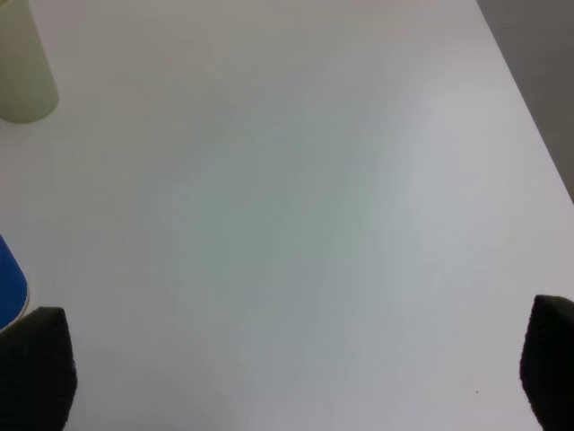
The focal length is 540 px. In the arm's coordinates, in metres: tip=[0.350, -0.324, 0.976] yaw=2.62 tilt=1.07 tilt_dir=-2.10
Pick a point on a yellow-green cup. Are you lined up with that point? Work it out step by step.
Yellow-green cup: at (22, 63)
Where the gripper would land if lowered straight down: below the image
Error right in the image ≈ -0.193 m
Error up in the image ≈ 0.290 m
Image right, in the arm's axes = (cos(yaw), sin(yaw)) = (cos(2.62), sin(2.62)) = (-0.867, 0.498)
Image up, in the arm's axes = (-sin(yaw), cos(yaw)) = (-0.498, -0.867)
Move = error right × image right + error up × image up = -0.193 × (-0.867, 0.498) + 0.290 × (-0.498, -0.867) = (0.023, -0.348) m
Target = tip + move = (0.350, -0.324) + (0.023, -0.348) = (0.373, -0.672) m
Distance to move = √(0.023² + (-0.348)²) = 0.349 m
Lined up (within 0.02 m)? 0.349 ≥ 0.02, so no
